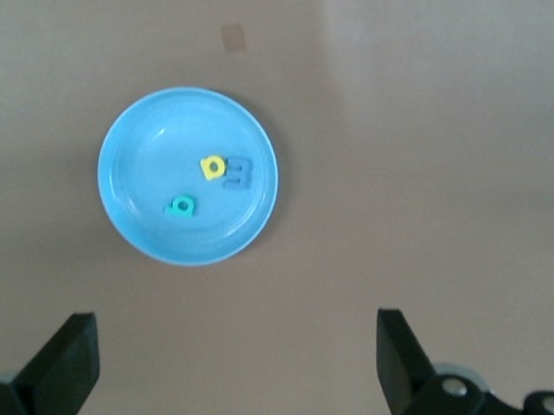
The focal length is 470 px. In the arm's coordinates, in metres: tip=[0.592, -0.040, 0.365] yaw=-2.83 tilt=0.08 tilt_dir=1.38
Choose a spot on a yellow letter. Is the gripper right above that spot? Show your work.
Yellow letter: pixel (213, 166)
Where the gripper would land: (273, 147)
Gap right in the picture ≈ -0.067 m
Gap up in the picture ≈ -0.023 m
Picture right, in the arm's axes = (cos(yaw), sin(yaw)) = (cos(-2.83), sin(-2.83)) = (-0.952, -0.307)
Picture up, in the arm's axes = (-sin(yaw), cos(yaw)) = (0.307, -0.952)
Move = gap right · picture right + gap up · picture up = -0.067 · (-0.952, -0.307) + (-0.023) · (0.307, -0.952) = (0.057, 0.042) m
New position = tip + move = (0.592, -0.040) + (0.057, 0.042) = (0.649, 0.002) m
Length of the move = √(0.057² + 0.042²) = 0.071 m
Lined up (within 0.02 m)? 0.071 ≥ 0.02, so no
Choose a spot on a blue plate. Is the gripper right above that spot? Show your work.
Blue plate: pixel (138, 211)
Where the gripper would land: (273, 147)
Gap right in the picture ≈ -0.155 m
Gap up in the picture ≈ -0.075 m
Picture right, in the arm's axes = (cos(yaw), sin(yaw)) = (cos(-2.83), sin(-2.83)) = (-0.952, -0.307)
Picture up, in the arm's axes = (-sin(yaw), cos(yaw)) = (0.307, -0.952)
Move = gap right · picture right + gap up · picture up = -0.155 · (-0.952, -0.307) + (-0.075) · (0.307, -0.952) = (0.125, 0.119) m
New position = tip + move = (0.592, -0.040) + (0.125, 0.119) = (0.717, 0.079) m
Length of the move = √(0.125² + 0.119²) = 0.173 m
Lined up (within 0.02 m)? 0.173 ≥ 0.02, so no
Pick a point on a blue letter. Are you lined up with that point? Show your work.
Blue letter: pixel (238, 170)
Where the gripper would land: (273, 147)
Gap right in the picture ≈ -0.040 m
Gap up in the picture ≈ -0.029 m
Picture right, in the arm's axes = (cos(yaw), sin(yaw)) = (cos(-2.83), sin(-2.83)) = (-0.952, -0.307)
Picture up, in the arm's axes = (-sin(yaw), cos(yaw)) = (0.307, -0.952)
Move = gap right · picture right + gap up · picture up = -0.040 · (-0.952, -0.307) + (-0.029) · (0.307, -0.952) = (0.029, 0.040) m
New position = tip + move = (0.592, -0.040) + (0.029, 0.040) = (0.621, 0.000) m
Length of the move = √(0.029² + 0.040²) = 0.049 m
Lined up (within 0.02 m)? 0.049 ≥ 0.02, so no
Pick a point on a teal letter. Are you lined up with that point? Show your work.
Teal letter: pixel (182, 205)
Where the gripper would land: (273, 147)
Gap right in the picture ≈ -0.105 m
Gap up in the picture ≈ -0.069 m
Picture right, in the arm's axes = (cos(yaw), sin(yaw)) = (cos(-2.83), sin(-2.83)) = (-0.952, -0.307)
Picture up, in the arm's axes = (-sin(yaw), cos(yaw)) = (0.307, -0.952)
Move = gap right · picture right + gap up · picture up = -0.105 · (-0.952, -0.307) + (-0.069) · (0.307, -0.952) = (0.079, 0.098) m
New position = tip + move = (0.592, -0.040) + (0.079, 0.098) = (0.671, 0.058) m
Length of the move = √(0.079² + 0.098²) = 0.126 m
Lined up (within 0.02 m)? 0.126 ≥ 0.02, so no
